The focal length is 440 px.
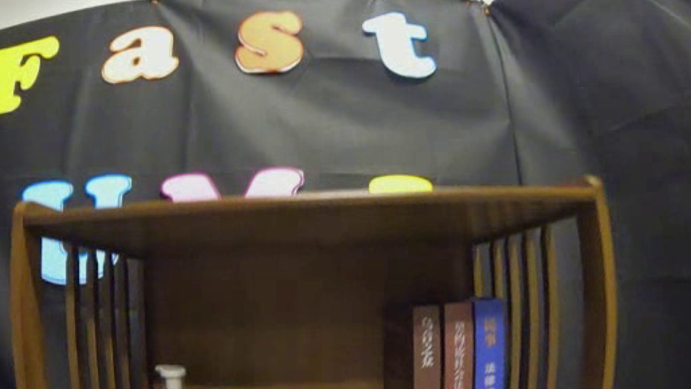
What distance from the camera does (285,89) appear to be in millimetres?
1174

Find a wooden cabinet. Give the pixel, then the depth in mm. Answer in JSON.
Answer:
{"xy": [309, 302], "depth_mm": 670}

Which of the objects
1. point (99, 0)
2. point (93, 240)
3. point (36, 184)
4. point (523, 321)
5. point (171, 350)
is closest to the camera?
point (93, 240)

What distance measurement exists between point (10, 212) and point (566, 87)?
62.74 inches

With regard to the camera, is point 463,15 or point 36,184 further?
point 463,15

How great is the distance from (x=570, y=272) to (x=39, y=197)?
1.36 meters

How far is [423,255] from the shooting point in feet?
2.33

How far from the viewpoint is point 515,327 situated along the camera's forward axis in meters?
0.54

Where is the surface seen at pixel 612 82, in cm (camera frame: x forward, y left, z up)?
(96.7, -71.0, 36.6)

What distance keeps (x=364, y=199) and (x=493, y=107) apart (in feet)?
3.32

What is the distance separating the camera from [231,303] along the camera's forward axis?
65.9cm

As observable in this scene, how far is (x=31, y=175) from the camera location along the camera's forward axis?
966mm

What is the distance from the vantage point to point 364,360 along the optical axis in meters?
0.65

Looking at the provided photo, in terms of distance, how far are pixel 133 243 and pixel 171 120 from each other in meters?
0.71

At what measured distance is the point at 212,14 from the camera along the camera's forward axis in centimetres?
126.1

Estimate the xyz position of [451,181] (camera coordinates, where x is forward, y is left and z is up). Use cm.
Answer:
(113.2, -27.8, 4.5)

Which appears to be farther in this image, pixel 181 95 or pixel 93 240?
pixel 181 95

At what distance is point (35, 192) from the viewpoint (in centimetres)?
95.1
